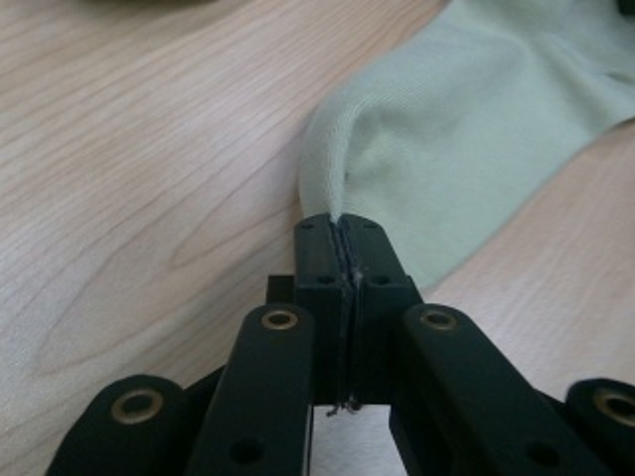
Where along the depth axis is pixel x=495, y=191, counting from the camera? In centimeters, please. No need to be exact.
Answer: ~15 centimeters.
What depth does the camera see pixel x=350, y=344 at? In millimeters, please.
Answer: ~82 millimeters.
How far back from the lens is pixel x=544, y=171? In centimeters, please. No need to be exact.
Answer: ~16 centimeters.
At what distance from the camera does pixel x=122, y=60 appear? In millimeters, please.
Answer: ~135 millimeters.
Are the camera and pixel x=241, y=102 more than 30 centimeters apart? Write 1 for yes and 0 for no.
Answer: 0
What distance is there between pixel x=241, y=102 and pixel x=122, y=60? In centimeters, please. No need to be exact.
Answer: ~4 centimeters.
